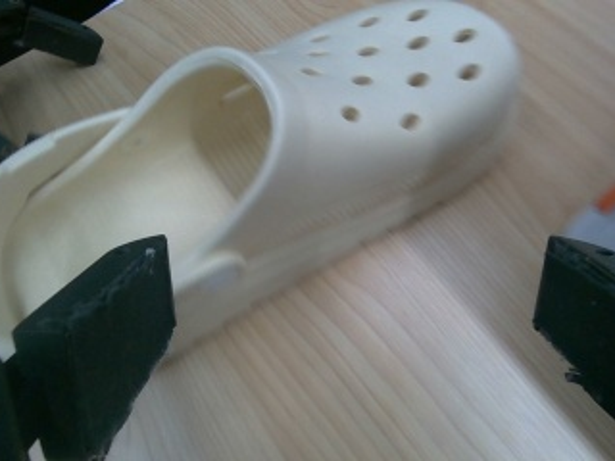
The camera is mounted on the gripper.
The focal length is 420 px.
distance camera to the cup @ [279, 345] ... no cup visible
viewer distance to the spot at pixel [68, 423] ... 6.1 centimetres
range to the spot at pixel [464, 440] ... 17.7 centimetres
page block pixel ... not found
